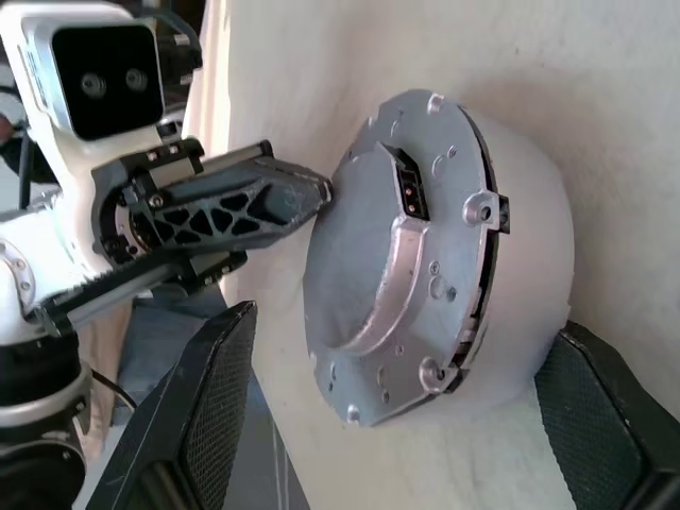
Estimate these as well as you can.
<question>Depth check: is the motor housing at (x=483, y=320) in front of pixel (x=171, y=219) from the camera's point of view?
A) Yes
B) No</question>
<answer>A</answer>
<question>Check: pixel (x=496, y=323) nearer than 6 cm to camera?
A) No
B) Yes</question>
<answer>A</answer>
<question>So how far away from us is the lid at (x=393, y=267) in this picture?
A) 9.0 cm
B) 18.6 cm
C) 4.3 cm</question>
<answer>A</answer>
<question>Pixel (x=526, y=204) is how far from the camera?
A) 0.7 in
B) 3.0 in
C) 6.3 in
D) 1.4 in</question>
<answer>B</answer>
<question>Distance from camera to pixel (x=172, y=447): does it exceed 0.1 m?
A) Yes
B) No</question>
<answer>B</answer>
